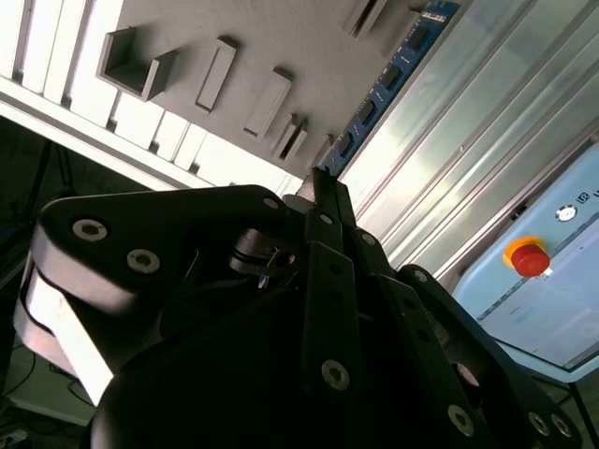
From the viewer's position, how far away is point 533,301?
38.2 cm

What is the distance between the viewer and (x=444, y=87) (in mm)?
300

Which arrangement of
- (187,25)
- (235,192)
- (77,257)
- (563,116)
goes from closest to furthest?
1. (77,257)
2. (235,192)
3. (187,25)
4. (563,116)

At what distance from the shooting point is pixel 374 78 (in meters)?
0.292

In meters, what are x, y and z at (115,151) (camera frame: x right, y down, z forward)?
(-0.170, -0.066, 0.342)

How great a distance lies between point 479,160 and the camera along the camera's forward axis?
333mm

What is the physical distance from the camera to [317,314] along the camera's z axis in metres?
0.076

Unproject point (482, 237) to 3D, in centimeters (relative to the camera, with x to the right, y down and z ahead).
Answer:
(18.8, 1.5, 37.6)

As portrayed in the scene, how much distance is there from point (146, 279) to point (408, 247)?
35.0 cm

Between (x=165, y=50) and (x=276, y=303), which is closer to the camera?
(x=276, y=303)

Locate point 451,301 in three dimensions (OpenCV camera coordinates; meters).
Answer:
(0.048, 0.025, 0.117)

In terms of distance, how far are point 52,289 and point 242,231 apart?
4.7 centimetres

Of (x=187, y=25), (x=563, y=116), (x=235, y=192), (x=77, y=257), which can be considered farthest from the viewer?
(x=563, y=116)

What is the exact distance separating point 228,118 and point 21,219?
103.8cm

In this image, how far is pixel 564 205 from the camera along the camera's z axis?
316mm

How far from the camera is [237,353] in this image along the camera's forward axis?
67 mm

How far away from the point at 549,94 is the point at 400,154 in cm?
12.8

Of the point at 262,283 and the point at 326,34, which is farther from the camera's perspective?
the point at 326,34

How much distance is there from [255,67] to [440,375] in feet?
0.889

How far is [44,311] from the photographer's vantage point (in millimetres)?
77

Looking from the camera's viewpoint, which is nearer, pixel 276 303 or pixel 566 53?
pixel 276 303

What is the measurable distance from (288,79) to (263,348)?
0.862 ft

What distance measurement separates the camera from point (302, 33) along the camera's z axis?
0.277 metres
